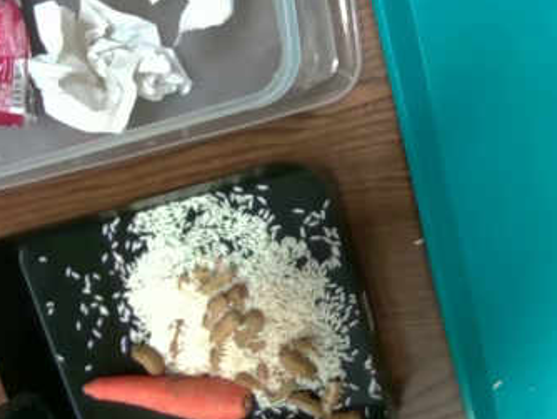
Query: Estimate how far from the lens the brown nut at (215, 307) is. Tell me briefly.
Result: It's 0.334 meters away.
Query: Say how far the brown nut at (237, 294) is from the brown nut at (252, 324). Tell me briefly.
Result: Roughly 0.020 meters.
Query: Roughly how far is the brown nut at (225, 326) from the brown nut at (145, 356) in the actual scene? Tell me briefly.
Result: I get 0.076 meters.
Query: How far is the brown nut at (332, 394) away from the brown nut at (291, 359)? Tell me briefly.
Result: That's roughly 0.035 meters.
